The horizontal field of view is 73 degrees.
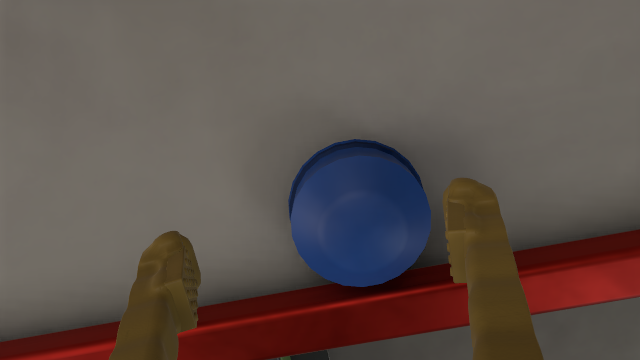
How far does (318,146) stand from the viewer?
0.232 m

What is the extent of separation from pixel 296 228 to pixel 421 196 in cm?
6.3

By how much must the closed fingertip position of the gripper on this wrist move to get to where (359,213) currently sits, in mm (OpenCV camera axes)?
(19, -6, 28)

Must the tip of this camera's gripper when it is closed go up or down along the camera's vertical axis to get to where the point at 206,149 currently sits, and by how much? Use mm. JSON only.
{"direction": "up", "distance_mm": 37}

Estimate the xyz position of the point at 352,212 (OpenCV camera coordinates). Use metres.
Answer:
(0.015, 0.015, 0.200)

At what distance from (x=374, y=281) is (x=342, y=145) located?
2.81 inches

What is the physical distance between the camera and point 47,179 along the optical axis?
23.7 cm

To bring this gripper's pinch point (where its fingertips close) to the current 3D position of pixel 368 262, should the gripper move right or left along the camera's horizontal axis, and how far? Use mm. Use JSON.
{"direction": "right", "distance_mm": 24}

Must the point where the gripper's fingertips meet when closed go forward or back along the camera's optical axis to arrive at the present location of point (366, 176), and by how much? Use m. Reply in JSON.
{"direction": "forward", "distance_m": 0.030}

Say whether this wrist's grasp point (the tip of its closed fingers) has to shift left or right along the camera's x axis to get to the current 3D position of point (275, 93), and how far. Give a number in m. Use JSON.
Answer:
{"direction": "left", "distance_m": 0.022}

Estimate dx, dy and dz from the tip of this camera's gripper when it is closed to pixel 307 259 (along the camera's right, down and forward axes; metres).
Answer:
(-0.006, 0.019, 0.048)

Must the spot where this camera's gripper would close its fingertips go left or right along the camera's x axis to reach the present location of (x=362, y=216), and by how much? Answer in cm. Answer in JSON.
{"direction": "right", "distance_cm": 2.0}

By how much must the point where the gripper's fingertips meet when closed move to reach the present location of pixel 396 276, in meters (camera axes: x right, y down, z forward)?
(0.040, 0.029, 0.052)

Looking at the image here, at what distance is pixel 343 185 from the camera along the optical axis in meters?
0.202

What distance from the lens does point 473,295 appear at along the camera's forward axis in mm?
100

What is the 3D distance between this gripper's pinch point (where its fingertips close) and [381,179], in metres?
0.047

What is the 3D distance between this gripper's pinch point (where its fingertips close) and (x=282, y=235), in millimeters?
78

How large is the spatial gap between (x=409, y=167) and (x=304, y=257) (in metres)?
0.072

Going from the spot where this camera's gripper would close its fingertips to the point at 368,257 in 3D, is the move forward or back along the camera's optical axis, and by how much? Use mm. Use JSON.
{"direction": "forward", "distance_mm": 34}

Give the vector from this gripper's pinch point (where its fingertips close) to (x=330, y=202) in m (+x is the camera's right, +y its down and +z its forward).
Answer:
(0.005, -0.011, 0.030)
